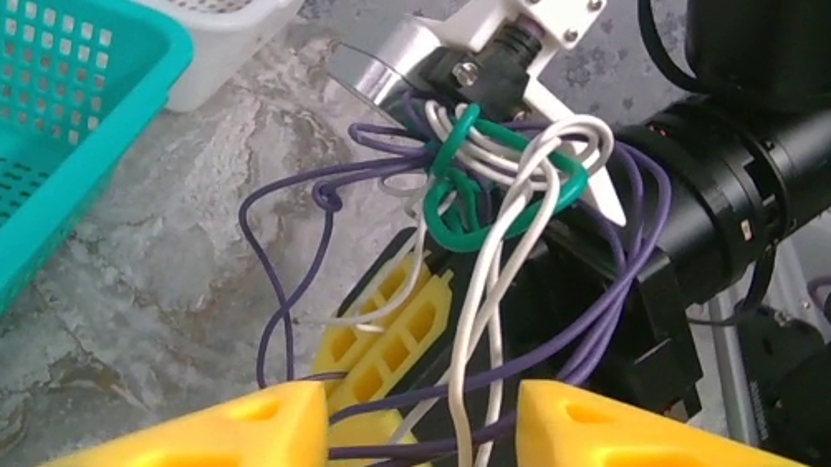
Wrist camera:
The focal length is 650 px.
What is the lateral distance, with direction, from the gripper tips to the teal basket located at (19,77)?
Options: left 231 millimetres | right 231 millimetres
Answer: left 231 millimetres
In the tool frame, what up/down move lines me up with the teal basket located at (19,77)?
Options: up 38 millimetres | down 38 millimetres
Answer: down 38 millimetres
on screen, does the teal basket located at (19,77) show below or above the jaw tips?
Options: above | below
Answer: above
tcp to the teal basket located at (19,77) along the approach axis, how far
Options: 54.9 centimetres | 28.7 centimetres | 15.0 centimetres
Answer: 28.7 centimetres
